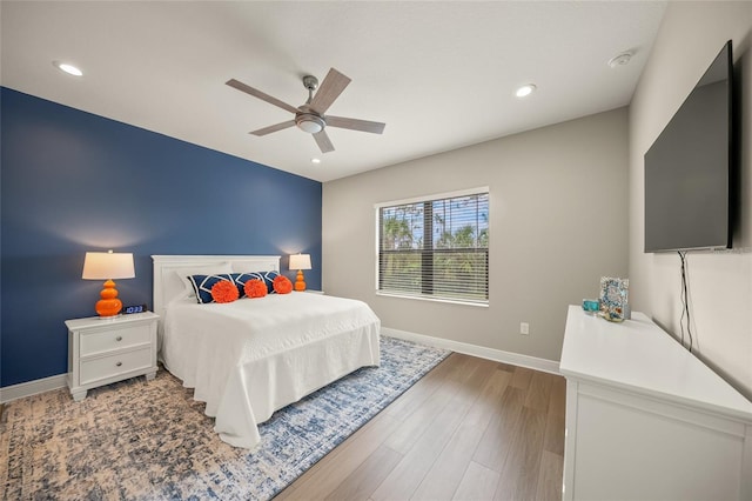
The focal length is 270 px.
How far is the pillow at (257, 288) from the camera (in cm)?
323.0
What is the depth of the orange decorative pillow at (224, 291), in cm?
292.6
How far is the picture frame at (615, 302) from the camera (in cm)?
174.0
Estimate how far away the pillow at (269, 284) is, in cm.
361.9
